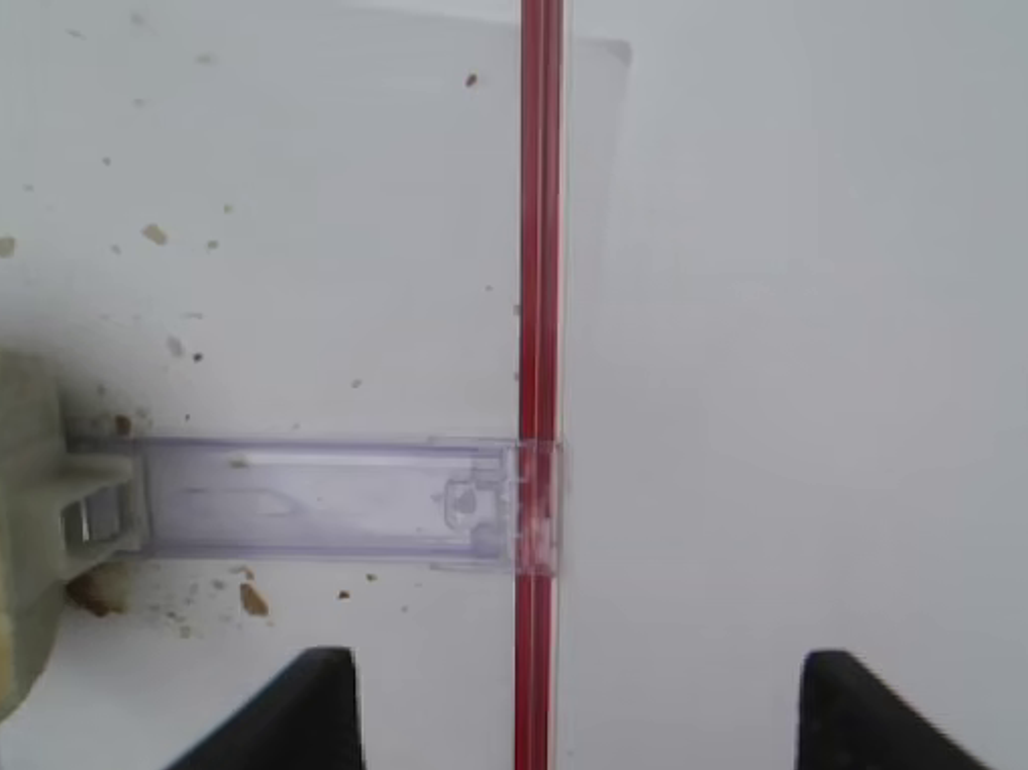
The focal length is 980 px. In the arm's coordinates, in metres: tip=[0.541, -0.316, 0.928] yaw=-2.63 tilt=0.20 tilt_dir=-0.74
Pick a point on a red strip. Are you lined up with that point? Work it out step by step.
Red strip: at (538, 405)
Where the gripper would land: (612, 468)
Offset right in the picture ≈ -0.021 m
Offset up in the picture ≈ 0.018 m
Picture right, in the arm's axes = (cos(yaw), sin(yaw)) = (cos(-2.63), sin(-2.63)) = (-0.872, -0.490)
Picture up, in the arm's axes = (-sin(yaw), cos(yaw)) = (0.490, -0.872)
Move = offset right * picture right + offset up * picture up = -0.021 * (-0.872, -0.490) + 0.018 * (0.490, -0.872) = (0.027, -0.005) m
Target = tip + move = (0.541, -0.316) + (0.027, -0.005) = (0.568, -0.321) m
Distance to move = sqrt(0.027^2 + (-0.005)^2) = 0.027 m
Lined up (within 0.02 m)? 0.027 >= 0.02, so no
